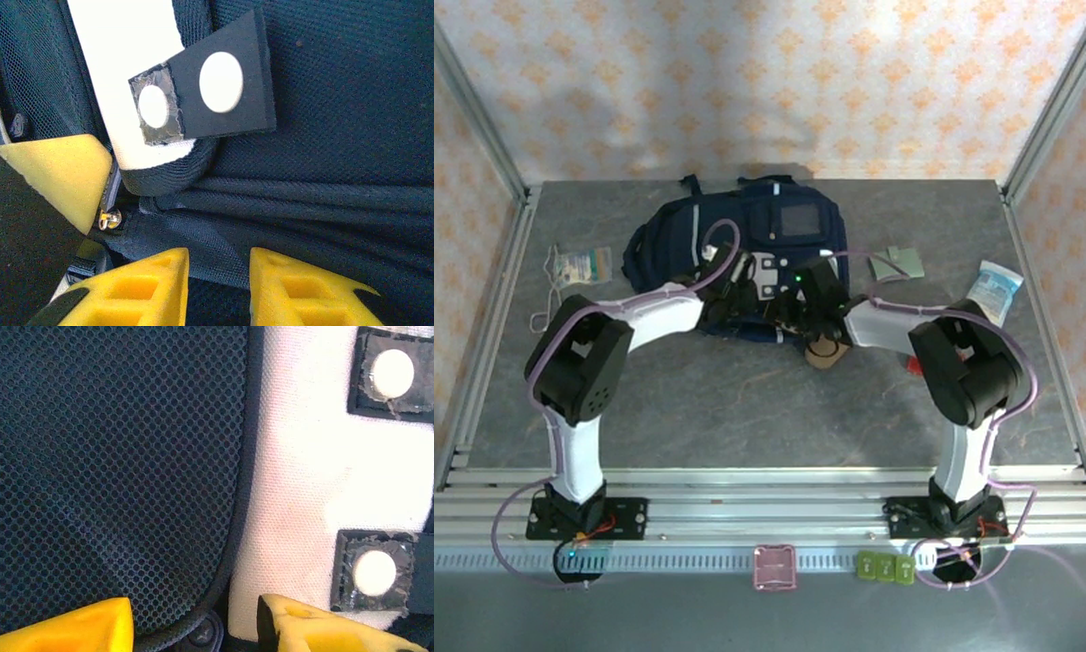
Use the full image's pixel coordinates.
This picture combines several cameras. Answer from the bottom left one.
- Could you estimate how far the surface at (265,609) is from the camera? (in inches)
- That's 3.3 inches.
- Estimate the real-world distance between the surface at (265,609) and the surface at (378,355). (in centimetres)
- Somewhere around 7.6 centimetres.
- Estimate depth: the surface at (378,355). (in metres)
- Around 0.098 metres.
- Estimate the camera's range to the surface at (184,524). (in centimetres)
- Estimated at 8.9 centimetres.
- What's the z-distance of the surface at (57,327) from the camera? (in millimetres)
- 82 millimetres from the camera.
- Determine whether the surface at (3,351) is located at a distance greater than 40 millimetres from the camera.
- yes
